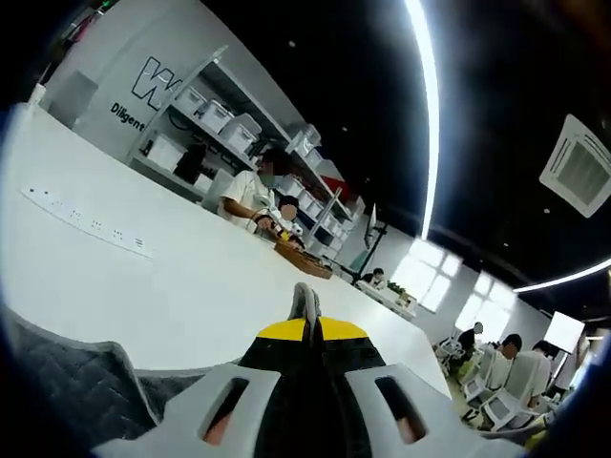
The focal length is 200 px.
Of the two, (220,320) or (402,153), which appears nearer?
(220,320)

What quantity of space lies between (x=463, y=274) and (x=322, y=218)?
4.588 meters

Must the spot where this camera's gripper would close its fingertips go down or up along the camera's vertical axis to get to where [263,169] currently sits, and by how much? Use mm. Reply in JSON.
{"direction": "up", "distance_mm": 495}

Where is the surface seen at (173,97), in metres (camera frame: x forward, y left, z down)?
(1.160, 1.161, -1.125)

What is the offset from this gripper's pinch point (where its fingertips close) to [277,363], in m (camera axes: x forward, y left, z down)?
(-0.060, 0.009, 0.000)

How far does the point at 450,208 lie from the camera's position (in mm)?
3379

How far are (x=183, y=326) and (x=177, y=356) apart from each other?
4.7cm

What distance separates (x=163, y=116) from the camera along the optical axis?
155.9cm

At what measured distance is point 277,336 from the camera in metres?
0.083

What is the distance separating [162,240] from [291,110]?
3.204m

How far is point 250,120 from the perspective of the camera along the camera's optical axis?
73.17 inches

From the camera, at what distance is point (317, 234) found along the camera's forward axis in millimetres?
4328

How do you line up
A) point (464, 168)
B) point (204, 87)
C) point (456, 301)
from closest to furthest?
point (204, 87)
point (464, 168)
point (456, 301)

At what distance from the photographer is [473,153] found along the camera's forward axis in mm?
1907

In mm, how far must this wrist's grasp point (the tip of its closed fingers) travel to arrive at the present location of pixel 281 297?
358

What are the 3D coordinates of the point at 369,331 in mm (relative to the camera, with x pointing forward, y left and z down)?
(576, -197, 331)

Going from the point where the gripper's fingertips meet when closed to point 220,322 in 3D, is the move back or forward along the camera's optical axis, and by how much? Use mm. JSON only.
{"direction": "forward", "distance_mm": 96}

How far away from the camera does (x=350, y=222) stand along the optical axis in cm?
479.2

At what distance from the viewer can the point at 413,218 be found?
464.7cm

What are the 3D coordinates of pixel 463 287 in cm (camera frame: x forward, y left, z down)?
(439.4, -444.3, 168.1)

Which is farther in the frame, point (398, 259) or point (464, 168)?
point (398, 259)

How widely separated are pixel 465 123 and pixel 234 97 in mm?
2713

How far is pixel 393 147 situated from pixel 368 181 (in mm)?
1469

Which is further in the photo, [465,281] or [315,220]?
[465,281]

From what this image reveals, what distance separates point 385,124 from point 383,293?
256.0cm

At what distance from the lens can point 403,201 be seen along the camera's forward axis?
4262mm

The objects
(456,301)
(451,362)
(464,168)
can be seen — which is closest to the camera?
(464,168)
